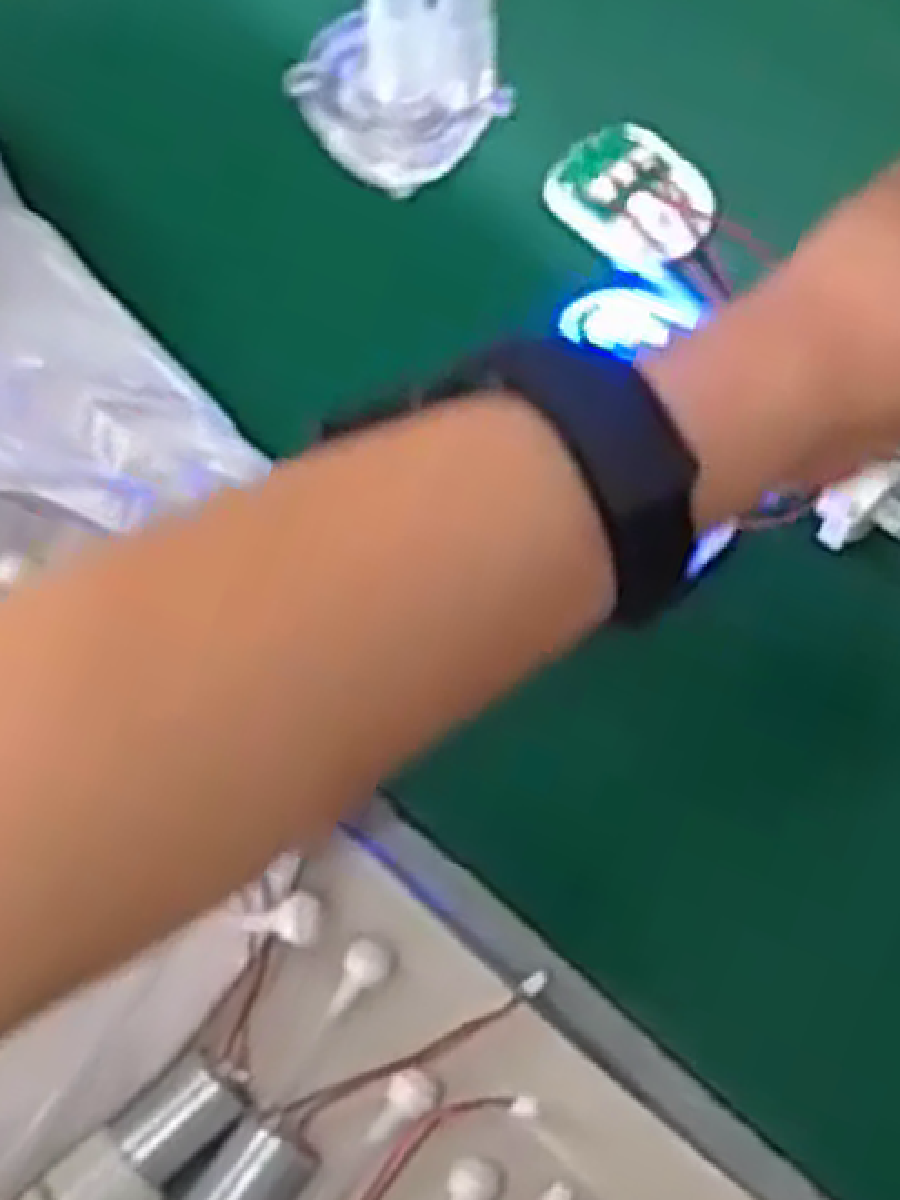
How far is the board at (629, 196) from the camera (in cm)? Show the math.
Endpoints: (570, 144), (696, 252)
Real size ≈ 5.9 cm
Size in the image = sqrt((696 - 570)^2 + (252 - 144)^2) = 166 px
Focal length ≈ 1760 px
Depth = focal length * real size / size in the image = 1760 * 5.9 / 166 = 62.6 cm
